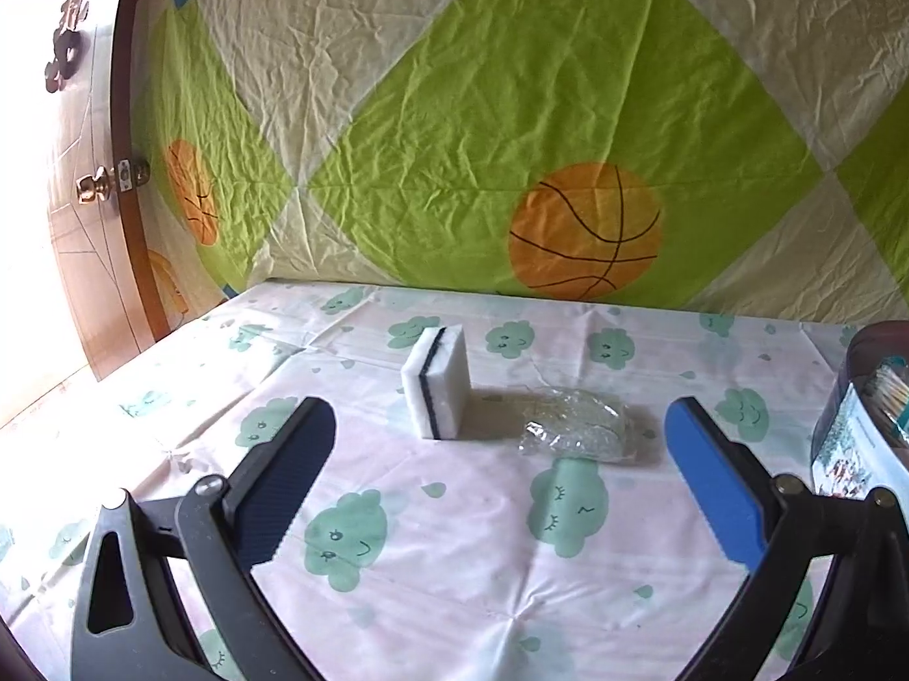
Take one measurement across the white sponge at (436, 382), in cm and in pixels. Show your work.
Real span ≈ 7.5 cm
Edge pixels: (429, 328), (444, 440)
Span in the image = sqrt((444 - 429)^2 + (440 - 328)^2) = 113 px
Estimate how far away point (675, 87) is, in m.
0.284
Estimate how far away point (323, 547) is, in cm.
15.7
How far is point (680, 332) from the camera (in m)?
0.356
